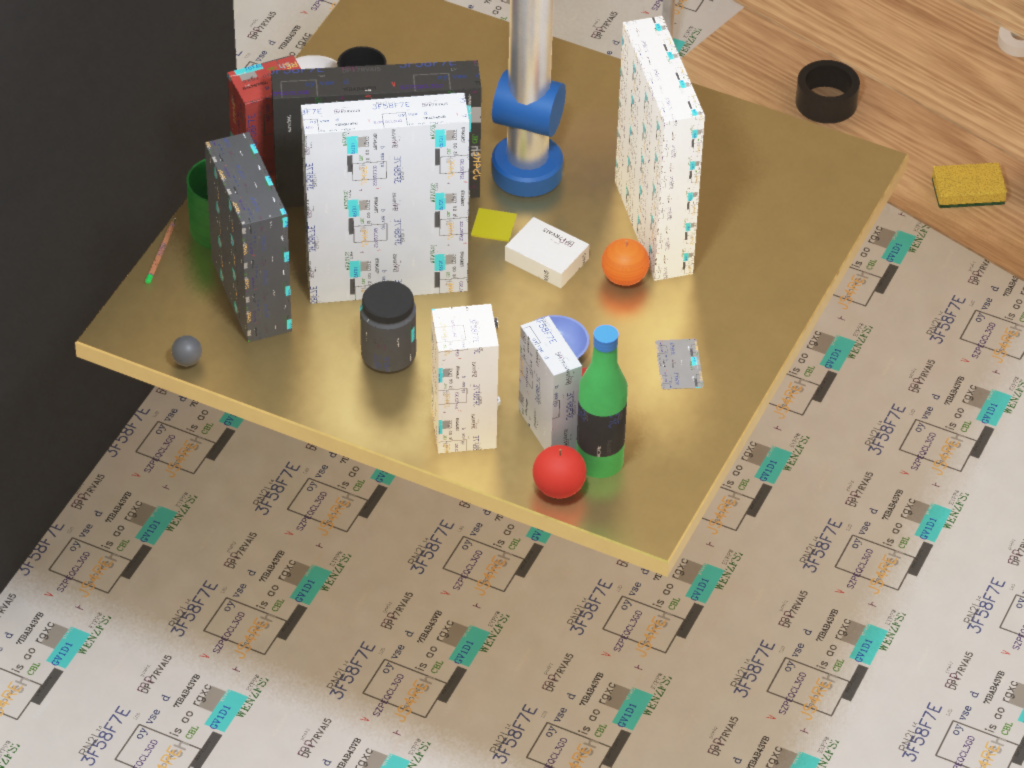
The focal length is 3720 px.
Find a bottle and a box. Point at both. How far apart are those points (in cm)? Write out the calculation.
Bottle: at (602, 408), depth ~ 456.0 cm
Box: at (548, 384), depth ~ 458.9 cm
Offset in the image plane ~ 7.2 cm
Depth offset = 458.9 - 456.0 = 2.9 cm
Distance = sqrt(offset in the image plane**2 + depth offset**2) = sqrt(7.2**2 + 2.9**2) = 7.8 cm
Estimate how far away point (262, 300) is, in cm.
475.6
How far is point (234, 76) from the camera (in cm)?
493.3
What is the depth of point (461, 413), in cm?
462.9
